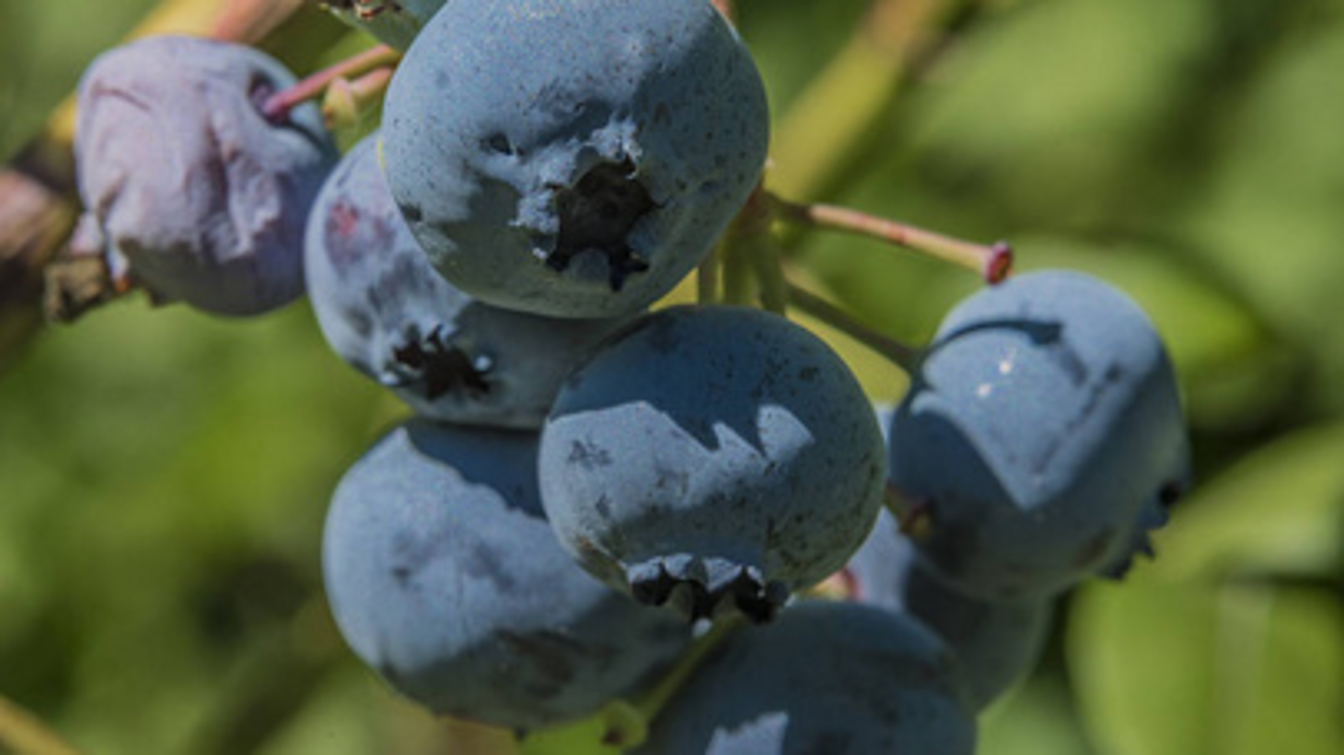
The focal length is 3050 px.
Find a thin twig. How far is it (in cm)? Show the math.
Location: (902, 236)
Edge pixels: (772, 200), (1011, 266)
Span in pixels = √((1011 − 772)² + (266 − 200)²) = 248 px
Actual span ≈ 1.1 cm
Distance = focal length × actual span / span in pixels = 3050 × 1.1 / 248 = 13.5 cm
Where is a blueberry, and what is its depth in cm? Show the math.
Location: (574, 134)
Edge pixels: (415, 230), (733, 34)
Span in pixels = √((733 − 415)² + (230 − 34)²) = 374 px
Actual span ≈ 1.4 cm
Distance = focal length × actual span / span in pixels = 3050 × 1.4 / 374 = 11.4 cm
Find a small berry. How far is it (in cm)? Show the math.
Location: (196, 173)
Edge pixels: (137, 41), (263, 309)
Span in pixels = √((263 − 137)² + (309 − 41)²) = 296 px
Actual span ≈ 1.3 cm
Distance = focal length × actual span / span in pixels = 3050 × 1.3 / 296 = 13.4 cm
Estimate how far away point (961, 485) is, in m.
0.139
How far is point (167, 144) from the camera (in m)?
0.138
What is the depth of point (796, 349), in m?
0.124
